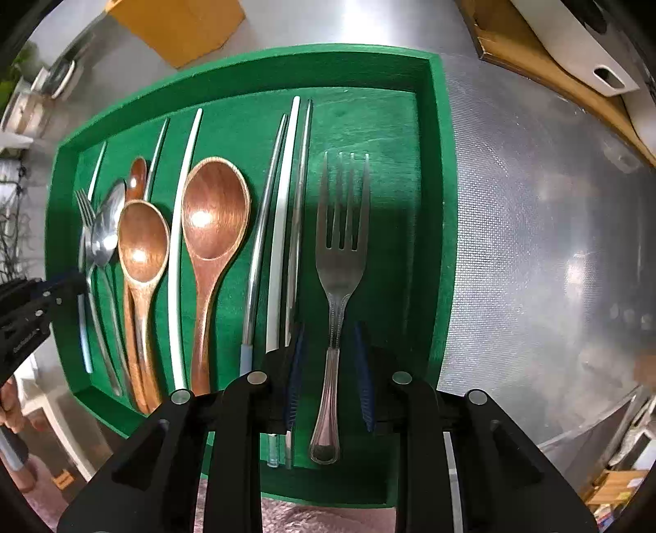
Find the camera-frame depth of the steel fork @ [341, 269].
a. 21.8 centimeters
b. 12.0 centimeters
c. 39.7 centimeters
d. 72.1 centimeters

b

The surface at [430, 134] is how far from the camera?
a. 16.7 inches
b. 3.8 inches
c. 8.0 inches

b

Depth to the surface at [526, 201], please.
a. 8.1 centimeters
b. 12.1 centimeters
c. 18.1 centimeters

b

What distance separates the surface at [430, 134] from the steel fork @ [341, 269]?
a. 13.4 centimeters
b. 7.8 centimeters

b

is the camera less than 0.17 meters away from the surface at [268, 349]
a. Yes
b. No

a

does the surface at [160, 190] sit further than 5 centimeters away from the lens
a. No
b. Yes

b

